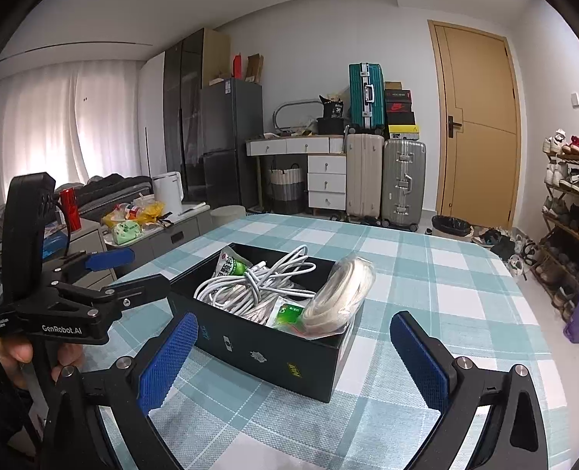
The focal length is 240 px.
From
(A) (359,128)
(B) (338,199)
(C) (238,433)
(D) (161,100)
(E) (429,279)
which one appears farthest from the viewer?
(D) (161,100)

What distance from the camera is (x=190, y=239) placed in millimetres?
1095

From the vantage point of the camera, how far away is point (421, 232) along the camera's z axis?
169.3 cm

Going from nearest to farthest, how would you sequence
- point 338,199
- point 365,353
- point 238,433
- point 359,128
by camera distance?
point 238,433, point 365,353, point 359,128, point 338,199

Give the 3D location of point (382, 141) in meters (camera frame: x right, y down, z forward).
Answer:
(0.734, -0.757, 1.663)

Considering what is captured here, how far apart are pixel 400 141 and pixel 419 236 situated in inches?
54.94

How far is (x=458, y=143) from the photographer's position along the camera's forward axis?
168.7cm

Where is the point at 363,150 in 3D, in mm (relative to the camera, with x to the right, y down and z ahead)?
(587, -681, 1723)

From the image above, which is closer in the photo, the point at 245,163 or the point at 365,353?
the point at 365,353

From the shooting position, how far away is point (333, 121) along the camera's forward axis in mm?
1814

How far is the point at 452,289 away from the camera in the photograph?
295mm

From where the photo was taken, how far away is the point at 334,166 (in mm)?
1902

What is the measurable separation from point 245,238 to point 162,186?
76.7 centimetres

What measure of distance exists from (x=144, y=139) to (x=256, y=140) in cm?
206.7

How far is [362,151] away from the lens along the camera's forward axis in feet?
5.698

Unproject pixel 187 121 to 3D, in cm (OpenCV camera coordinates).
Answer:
(-124.1, -139.0, 243.4)

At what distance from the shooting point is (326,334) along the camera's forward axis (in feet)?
0.505

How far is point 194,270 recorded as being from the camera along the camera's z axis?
240mm

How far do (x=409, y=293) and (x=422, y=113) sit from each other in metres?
2.193

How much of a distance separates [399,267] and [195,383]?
34.9cm

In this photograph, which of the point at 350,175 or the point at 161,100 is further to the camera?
the point at 161,100

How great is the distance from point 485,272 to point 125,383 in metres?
0.504

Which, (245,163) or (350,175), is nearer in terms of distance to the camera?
(350,175)
